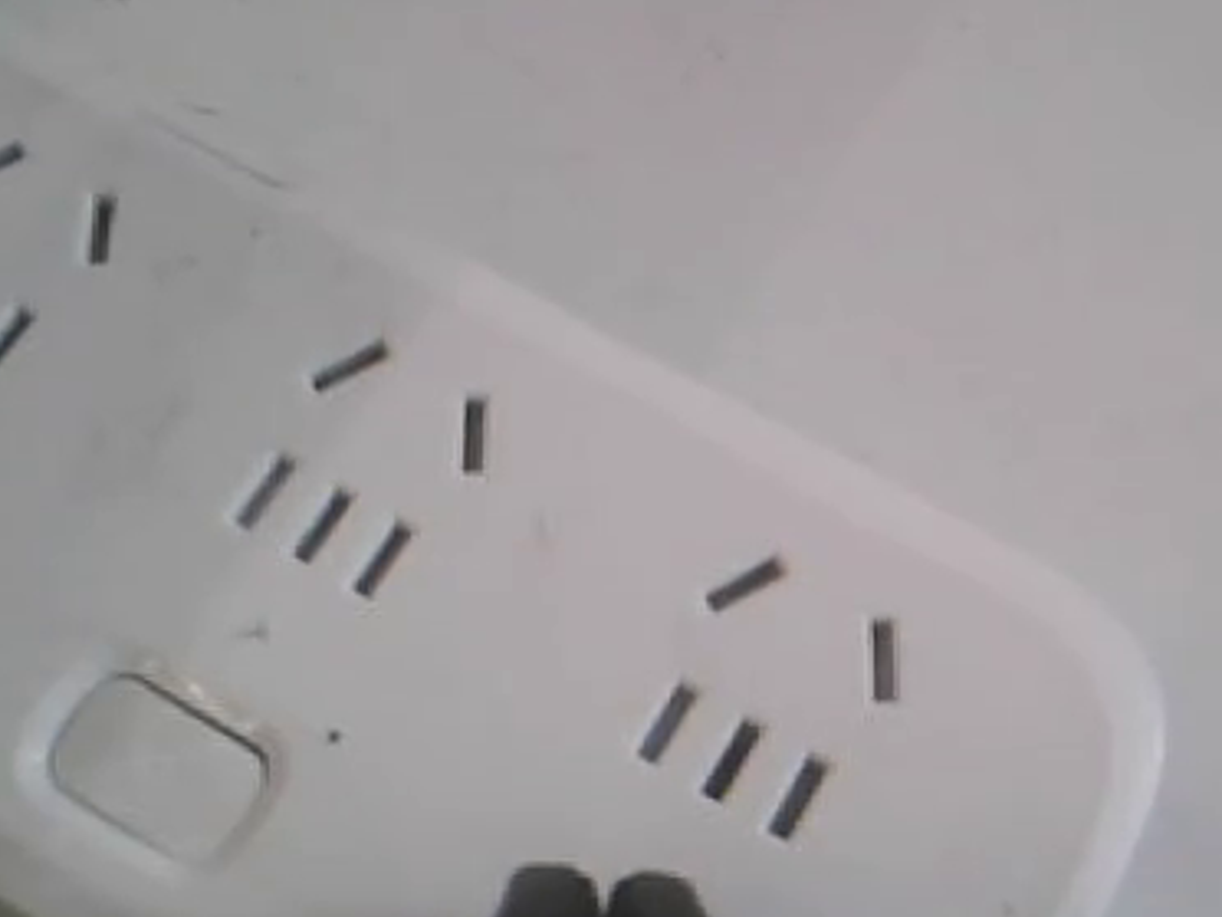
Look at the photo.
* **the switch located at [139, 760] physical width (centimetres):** 1.0
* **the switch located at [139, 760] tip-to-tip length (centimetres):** 1.6
